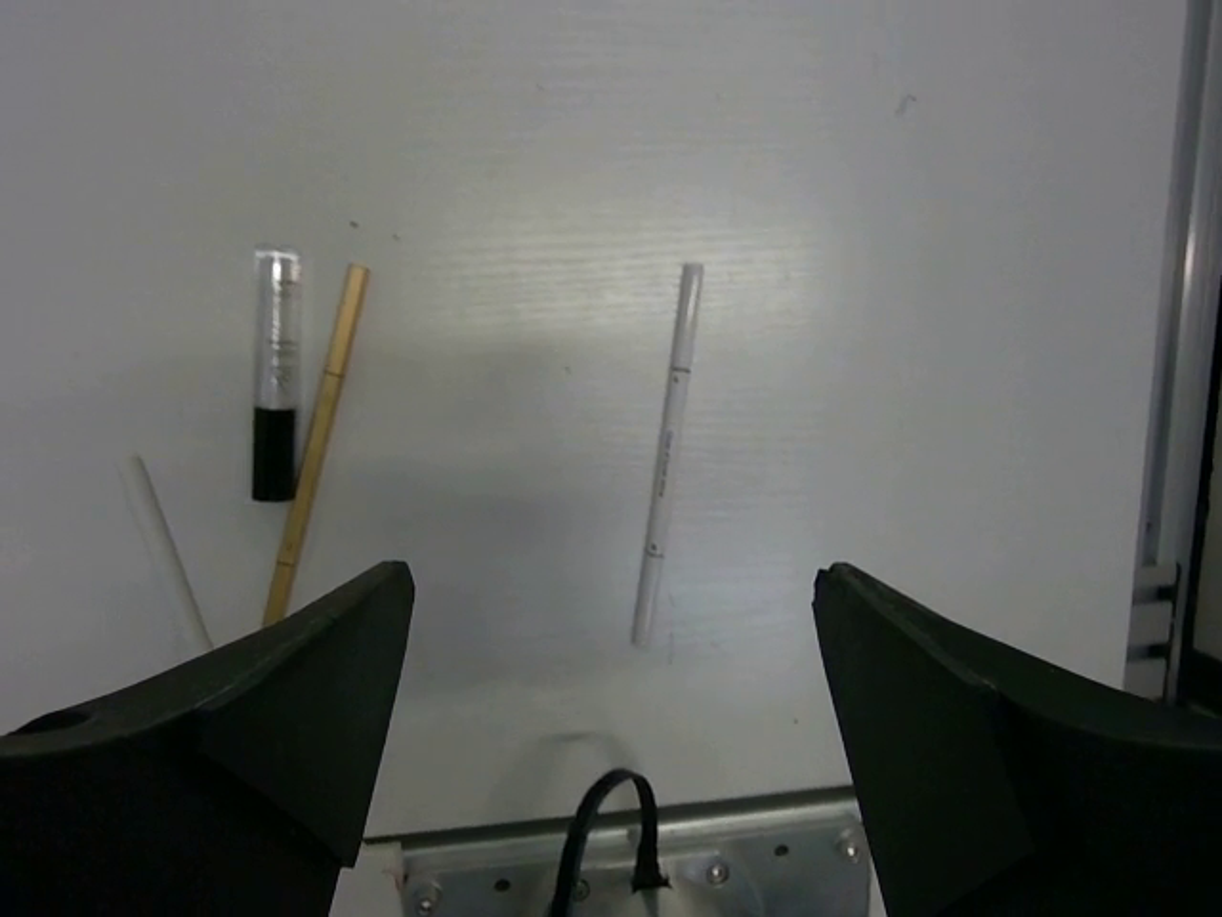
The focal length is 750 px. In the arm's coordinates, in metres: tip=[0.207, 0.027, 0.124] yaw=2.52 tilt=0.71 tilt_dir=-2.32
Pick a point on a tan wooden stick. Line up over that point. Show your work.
Tan wooden stick: at (319, 440)
Spot straight below the gripper: (571, 467)
Error right in the image ≈ -0.092 m
Error up in the image ≈ 0.013 m
Image right, in the arm's axes = (cos(yaw), sin(yaw)) = (cos(2.52), sin(2.52)) = (-0.813, 0.582)
Image up, in the arm's axes = (-sin(yaw), cos(yaw)) = (-0.582, -0.813)
Move = error right × image right + error up × image up = -0.092 × (-0.813, 0.582) + 0.013 × (-0.582, -0.813) = (0.067, -0.064) m
Target = tip + move = (0.207, 0.027) + (0.067, -0.064) = (0.274, -0.037) m
Length of the move = √(0.067² + (-0.064)²) = 0.093 m
Lined up before the move (within 0.02 m)? 0.093 ≥ 0.02, so no
